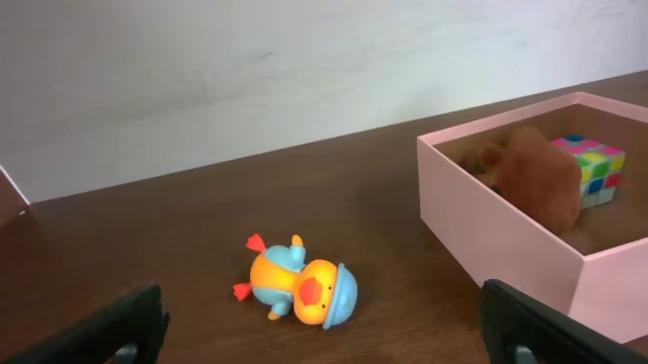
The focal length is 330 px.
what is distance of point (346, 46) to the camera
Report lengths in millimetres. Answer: 543 mm
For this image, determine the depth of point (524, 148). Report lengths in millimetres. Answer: 290 mm
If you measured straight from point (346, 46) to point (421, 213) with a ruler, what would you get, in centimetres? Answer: 32.4 cm
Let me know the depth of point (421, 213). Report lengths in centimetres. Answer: 36.6 cm
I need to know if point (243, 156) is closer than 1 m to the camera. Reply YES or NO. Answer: YES
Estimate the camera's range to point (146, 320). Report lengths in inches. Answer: 3.4 in
